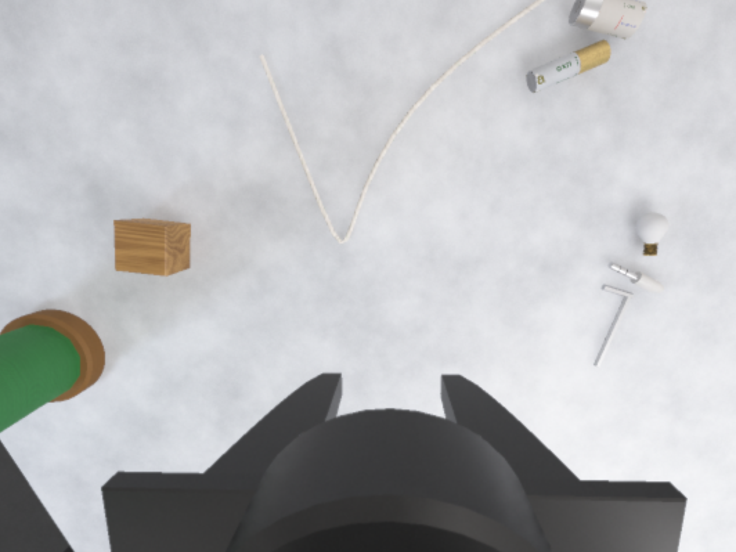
the plug at (x=639, y=278) depth estimate: 13.4 in
viewer distance to the bulb at (x=652, y=231): 12.6 in
viewer distance to the battery at (x=569, y=65): 11.9 in
measured depth of the block at (x=151, y=246): 12.5 in
